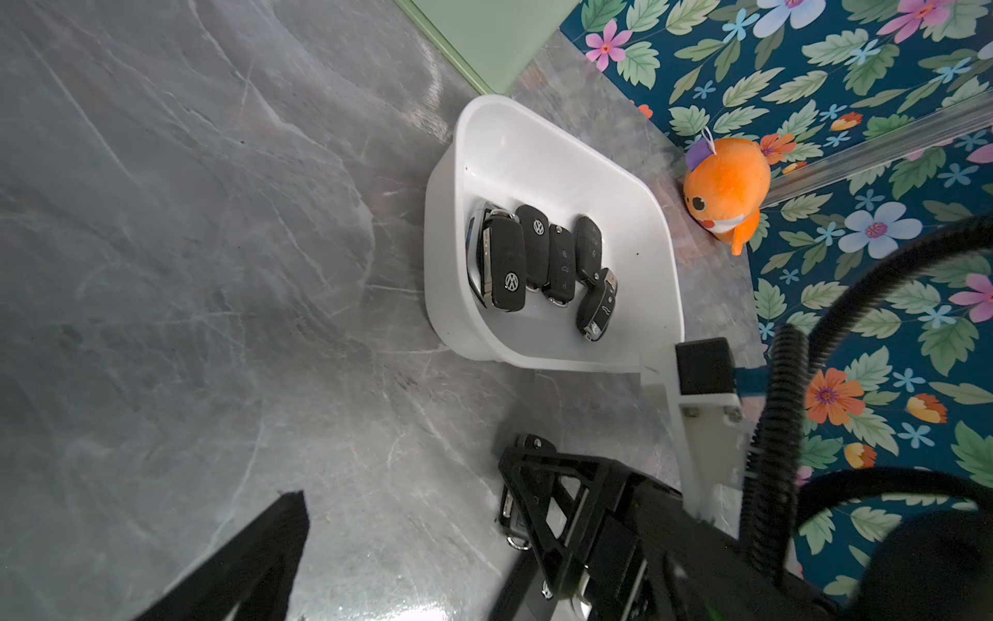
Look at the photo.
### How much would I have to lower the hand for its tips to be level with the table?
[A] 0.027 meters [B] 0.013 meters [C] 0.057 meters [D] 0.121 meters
[D]

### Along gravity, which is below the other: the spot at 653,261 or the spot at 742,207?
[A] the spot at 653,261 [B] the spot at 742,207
[A]

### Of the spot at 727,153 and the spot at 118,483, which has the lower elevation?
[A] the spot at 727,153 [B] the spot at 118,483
[B]

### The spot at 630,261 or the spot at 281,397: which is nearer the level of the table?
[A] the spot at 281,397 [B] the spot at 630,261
[A]

